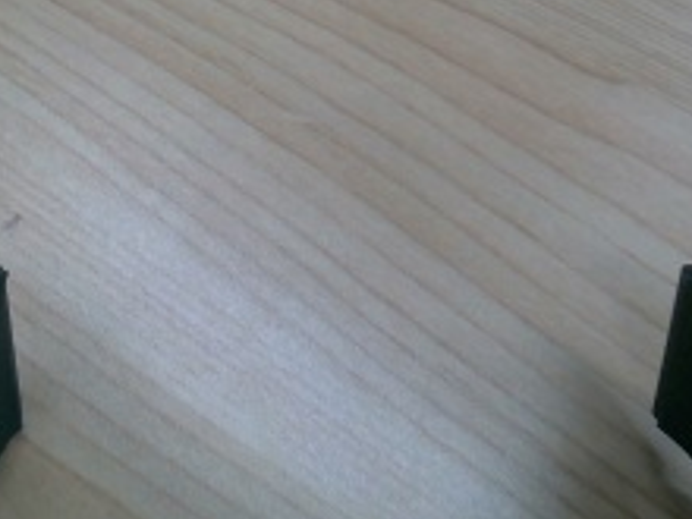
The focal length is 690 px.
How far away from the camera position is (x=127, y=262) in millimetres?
107

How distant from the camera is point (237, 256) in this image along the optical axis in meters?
0.110

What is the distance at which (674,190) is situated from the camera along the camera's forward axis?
128 millimetres

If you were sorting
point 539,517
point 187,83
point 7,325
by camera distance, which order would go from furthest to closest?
1. point 187,83
2. point 539,517
3. point 7,325

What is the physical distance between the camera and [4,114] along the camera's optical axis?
117 mm

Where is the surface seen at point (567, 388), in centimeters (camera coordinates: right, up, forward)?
(3.3, -1.9, 10.7)

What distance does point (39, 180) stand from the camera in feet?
0.366

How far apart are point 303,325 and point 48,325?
3.9 cm

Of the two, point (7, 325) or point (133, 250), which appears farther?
point (133, 250)

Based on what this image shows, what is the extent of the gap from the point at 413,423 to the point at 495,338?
19 millimetres

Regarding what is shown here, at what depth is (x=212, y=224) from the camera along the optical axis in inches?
4.42

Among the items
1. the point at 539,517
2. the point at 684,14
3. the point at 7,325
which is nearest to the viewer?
the point at 7,325

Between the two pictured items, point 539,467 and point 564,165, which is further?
point 564,165

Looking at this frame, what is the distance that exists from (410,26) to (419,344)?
0.069 meters

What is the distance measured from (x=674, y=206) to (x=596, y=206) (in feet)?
0.048

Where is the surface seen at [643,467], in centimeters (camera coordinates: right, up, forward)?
(4.2, -3.0, 10.3)

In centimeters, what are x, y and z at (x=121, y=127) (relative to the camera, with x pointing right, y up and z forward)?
(-4.0, 2.4, 11.9)

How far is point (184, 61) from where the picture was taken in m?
0.128

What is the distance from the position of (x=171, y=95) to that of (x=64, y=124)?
2.0cm

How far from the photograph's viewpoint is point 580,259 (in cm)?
11.9

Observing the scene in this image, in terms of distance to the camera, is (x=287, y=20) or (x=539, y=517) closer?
(x=539, y=517)

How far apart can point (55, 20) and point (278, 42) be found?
0.044m

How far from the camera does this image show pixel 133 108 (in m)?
0.121
